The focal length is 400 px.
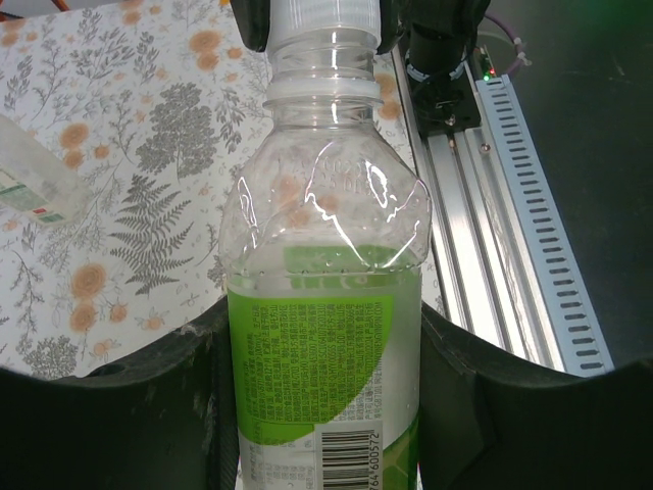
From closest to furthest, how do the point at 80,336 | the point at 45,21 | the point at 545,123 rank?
the point at 80,336 < the point at 545,123 < the point at 45,21

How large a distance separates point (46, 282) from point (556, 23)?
689 millimetres

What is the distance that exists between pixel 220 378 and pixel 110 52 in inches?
25.20

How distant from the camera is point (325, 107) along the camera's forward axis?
101mm

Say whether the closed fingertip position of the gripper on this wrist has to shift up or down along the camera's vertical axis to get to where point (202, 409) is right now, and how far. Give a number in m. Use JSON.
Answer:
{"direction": "down", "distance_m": 0.018}

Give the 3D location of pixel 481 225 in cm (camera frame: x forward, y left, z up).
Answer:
(40.9, -16.2, 2.1)

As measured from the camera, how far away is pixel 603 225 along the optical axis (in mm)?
394

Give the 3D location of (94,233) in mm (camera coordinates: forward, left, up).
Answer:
(459, 264, 15)

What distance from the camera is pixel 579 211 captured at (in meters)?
0.40

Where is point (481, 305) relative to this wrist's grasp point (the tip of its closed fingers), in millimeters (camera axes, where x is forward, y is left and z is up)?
(228, -149, -38)

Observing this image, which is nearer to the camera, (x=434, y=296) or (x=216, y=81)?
(x=434, y=296)

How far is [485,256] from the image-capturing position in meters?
0.40

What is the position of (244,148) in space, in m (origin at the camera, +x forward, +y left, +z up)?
(0.482, 0.094, 0.117)

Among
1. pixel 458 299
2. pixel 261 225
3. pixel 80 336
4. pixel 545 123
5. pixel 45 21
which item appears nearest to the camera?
pixel 261 225

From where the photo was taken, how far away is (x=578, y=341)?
354 mm

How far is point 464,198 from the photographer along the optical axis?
42.5 cm

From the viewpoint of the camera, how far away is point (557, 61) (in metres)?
0.48

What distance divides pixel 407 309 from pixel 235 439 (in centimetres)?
6.4

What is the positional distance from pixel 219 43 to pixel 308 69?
1.767 ft

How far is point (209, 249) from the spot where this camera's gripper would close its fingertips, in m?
0.31

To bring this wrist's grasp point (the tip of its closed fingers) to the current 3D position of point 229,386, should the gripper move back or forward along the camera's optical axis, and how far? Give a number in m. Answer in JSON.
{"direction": "back", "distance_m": 0.040}

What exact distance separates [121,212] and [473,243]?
0.39 metres

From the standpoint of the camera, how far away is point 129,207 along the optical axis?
468 mm

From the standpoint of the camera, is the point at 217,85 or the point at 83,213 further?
the point at 217,85

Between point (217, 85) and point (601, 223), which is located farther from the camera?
point (217, 85)

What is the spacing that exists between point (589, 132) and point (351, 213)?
0.46 m

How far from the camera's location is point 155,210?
1.514 ft
